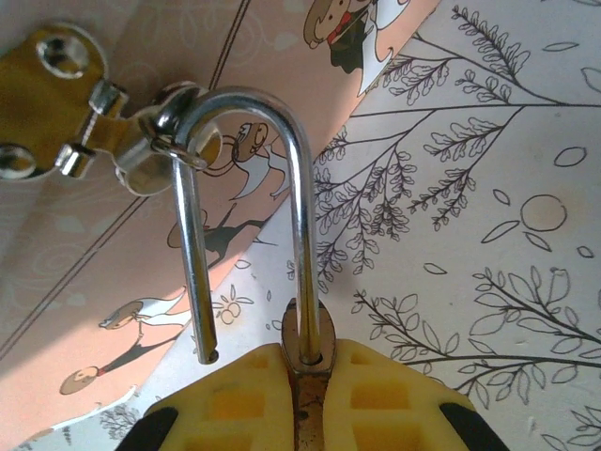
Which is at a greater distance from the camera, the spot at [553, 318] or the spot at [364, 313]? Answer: the spot at [364, 313]
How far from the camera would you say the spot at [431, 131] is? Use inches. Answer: 3.8 in
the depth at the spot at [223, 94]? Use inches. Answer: 2.5 in
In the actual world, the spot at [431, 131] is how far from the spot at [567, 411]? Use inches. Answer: 2.9 in
